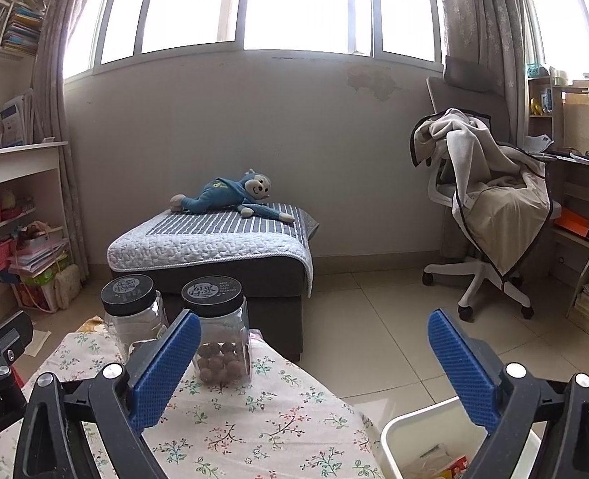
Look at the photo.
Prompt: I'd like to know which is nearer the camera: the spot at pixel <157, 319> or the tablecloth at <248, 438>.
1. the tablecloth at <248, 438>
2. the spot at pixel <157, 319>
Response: 1.

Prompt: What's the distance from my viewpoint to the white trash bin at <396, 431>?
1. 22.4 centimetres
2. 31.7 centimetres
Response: 2.

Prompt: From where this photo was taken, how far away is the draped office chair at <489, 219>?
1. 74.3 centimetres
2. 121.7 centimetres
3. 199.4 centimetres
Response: 1.

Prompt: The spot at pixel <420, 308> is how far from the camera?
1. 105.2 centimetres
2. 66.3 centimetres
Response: 1.

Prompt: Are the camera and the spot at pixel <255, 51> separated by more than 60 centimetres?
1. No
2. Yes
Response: 2.

